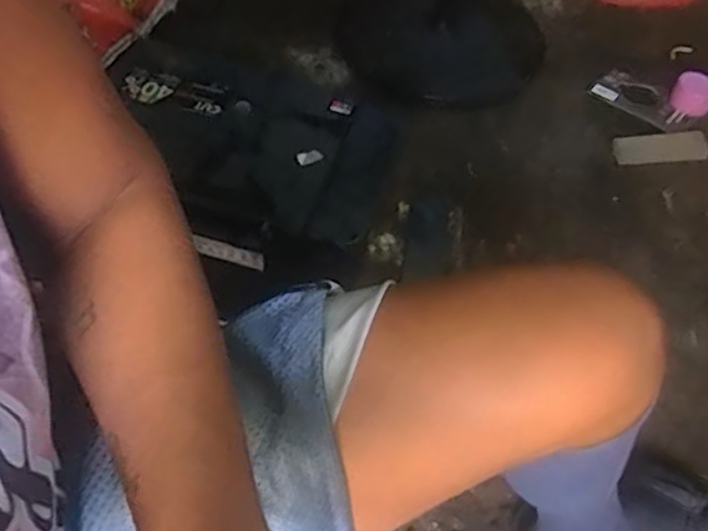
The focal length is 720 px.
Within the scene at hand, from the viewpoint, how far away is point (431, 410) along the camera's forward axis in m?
0.37

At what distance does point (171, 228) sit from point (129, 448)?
4.17 inches

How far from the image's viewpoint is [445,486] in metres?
0.41

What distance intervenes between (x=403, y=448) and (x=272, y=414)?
0.232ft

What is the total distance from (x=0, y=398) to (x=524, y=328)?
0.24m

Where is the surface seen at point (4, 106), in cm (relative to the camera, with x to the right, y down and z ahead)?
(-13.1, -6.0, 28.2)

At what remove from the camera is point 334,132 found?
96.3 cm

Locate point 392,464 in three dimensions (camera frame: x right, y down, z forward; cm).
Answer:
(2.0, 10.5, 37.9)

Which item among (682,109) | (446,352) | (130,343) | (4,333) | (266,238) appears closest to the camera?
(4,333)

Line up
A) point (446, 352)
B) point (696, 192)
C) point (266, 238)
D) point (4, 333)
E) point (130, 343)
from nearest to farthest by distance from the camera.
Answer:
point (4, 333), point (130, 343), point (446, 352), point (266, 238), point (696, 192)

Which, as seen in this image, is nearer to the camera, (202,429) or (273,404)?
(202,429)

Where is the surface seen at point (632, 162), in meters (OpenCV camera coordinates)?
(0.458, -0.169, 1.151)

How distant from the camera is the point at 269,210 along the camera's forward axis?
2.874ft

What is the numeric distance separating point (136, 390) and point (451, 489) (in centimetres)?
19.3

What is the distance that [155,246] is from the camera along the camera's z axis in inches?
13.74

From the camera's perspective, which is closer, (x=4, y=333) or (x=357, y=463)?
(x=4, y=333)

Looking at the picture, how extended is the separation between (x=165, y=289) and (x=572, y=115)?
3.287 feet

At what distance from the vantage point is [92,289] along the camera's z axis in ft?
1.12

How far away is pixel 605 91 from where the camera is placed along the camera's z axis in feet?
4.08

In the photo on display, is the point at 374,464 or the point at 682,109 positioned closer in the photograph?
the point at 374,464

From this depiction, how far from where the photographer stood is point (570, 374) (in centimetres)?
36.5

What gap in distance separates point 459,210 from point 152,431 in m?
0.79

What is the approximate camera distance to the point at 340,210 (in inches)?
34.64
